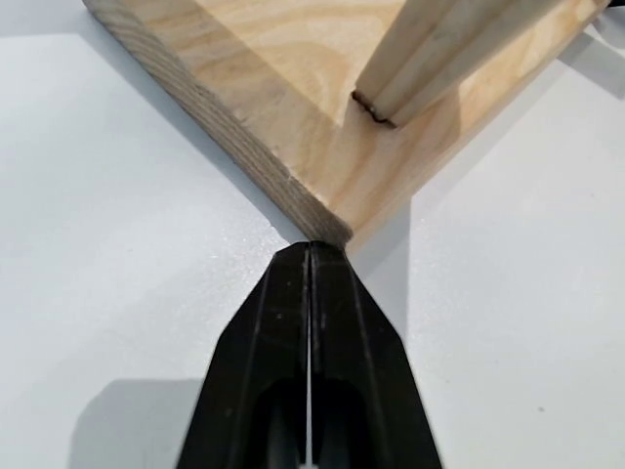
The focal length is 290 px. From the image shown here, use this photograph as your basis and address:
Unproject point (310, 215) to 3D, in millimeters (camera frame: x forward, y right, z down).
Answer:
(90, 0, -8)

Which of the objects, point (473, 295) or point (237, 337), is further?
point (473, 295)

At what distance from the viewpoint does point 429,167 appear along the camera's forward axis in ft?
0.31

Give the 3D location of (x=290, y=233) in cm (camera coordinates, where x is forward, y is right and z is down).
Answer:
(10.7, -0.7, -0.4)

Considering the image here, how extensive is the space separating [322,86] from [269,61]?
0.065 feet

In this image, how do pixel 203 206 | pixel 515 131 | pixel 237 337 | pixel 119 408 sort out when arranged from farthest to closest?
pixel 515 131 → pixel 203 206 → pixel 119 408 → pixel 237 337

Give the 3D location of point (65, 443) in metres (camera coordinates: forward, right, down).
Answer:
(0.075, -0.063, 0.052)

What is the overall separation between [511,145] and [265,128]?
0.394 ft

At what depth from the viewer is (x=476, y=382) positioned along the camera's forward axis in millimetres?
96

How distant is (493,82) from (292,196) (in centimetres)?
9.3

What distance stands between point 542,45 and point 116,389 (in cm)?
20.9

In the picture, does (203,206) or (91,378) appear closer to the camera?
(91,378)

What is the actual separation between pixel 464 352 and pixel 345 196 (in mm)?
67

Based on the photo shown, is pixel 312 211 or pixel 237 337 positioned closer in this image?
pixel 237 337

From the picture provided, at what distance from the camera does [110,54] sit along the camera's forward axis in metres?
0.12

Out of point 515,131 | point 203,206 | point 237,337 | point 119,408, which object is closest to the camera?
point 237,337

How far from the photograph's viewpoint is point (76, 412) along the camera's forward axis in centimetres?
7.8

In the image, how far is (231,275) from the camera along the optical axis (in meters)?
0.10

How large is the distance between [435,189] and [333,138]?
5.6 centimetres

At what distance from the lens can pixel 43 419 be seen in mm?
76

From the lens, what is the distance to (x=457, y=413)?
0.09 meters

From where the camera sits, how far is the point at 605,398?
0.10 metres

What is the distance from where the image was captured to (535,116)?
0.492ft
